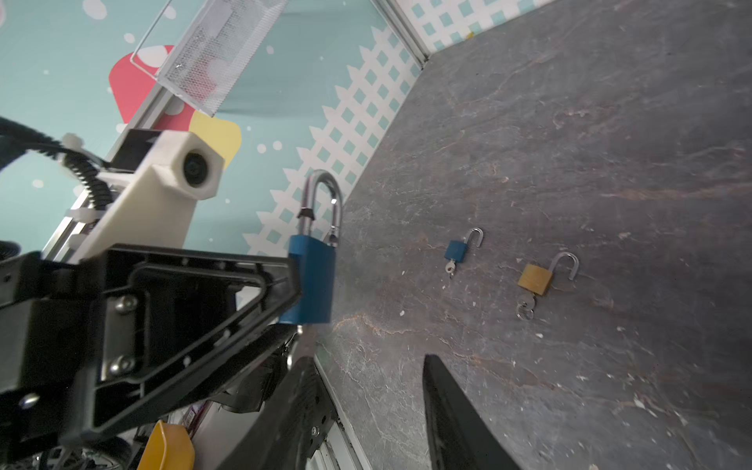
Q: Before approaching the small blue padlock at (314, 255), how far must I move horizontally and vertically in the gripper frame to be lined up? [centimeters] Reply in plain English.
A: Shift 2.3cm to the left and 2.3cm up.
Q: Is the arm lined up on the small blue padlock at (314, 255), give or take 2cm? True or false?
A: False
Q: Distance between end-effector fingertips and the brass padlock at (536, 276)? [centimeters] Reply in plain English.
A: Distance is 23.8cm.
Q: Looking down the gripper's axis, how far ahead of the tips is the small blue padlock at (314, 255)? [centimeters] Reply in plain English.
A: Still 3.9cm.
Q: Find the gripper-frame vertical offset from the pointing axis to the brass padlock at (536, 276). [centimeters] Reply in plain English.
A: It's 7.4cm down in the gripper's frame.
